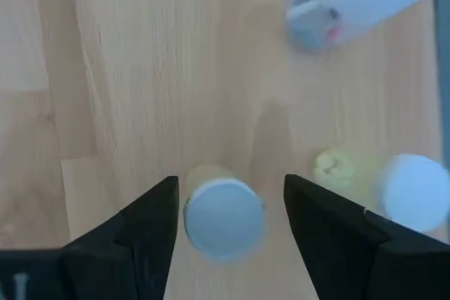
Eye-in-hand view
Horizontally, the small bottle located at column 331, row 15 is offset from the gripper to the right.
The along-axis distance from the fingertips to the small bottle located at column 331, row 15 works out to 1.3in.
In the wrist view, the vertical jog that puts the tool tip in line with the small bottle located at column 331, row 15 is 2.6in up.
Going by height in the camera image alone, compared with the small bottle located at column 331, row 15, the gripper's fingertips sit lower.
